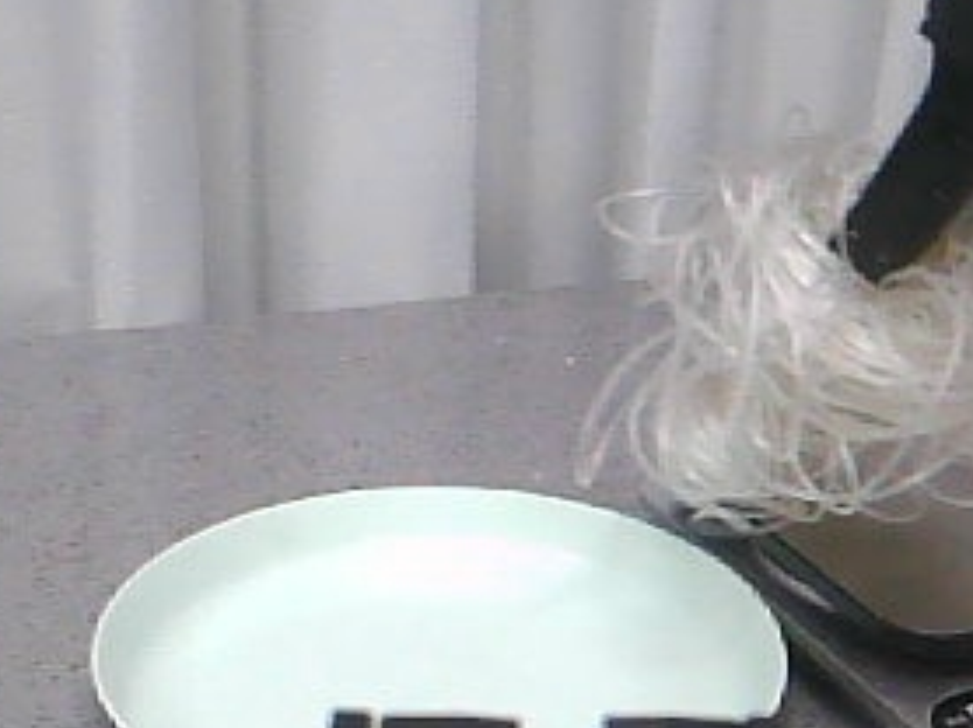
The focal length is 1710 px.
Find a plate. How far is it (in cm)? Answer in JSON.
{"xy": [551, 617], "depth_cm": 50.8}
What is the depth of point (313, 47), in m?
0.76
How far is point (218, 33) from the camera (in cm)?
75.2
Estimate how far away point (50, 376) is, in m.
0.69
